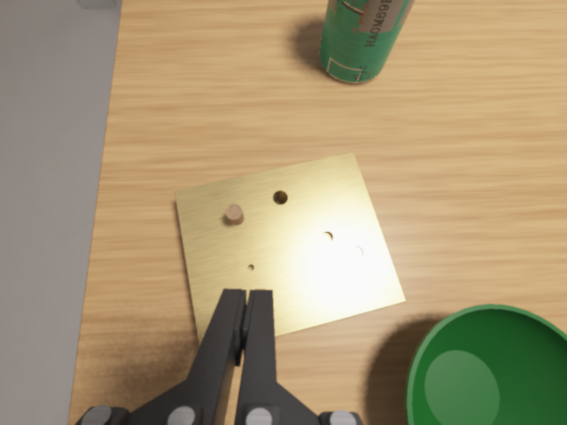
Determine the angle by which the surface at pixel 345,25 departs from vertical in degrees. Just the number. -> 0
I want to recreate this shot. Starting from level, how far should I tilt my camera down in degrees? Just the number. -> 73
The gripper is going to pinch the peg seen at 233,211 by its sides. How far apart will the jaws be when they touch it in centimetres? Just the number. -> 1.1
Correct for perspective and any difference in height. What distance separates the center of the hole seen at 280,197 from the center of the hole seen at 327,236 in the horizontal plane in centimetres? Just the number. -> 4.6
